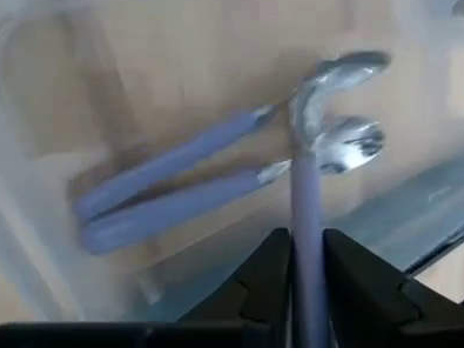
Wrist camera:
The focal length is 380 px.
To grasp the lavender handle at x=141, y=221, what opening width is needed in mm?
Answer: 15mm
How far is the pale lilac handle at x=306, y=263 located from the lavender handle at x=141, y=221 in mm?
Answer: 99mm
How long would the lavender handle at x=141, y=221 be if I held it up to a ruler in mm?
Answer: 85mm
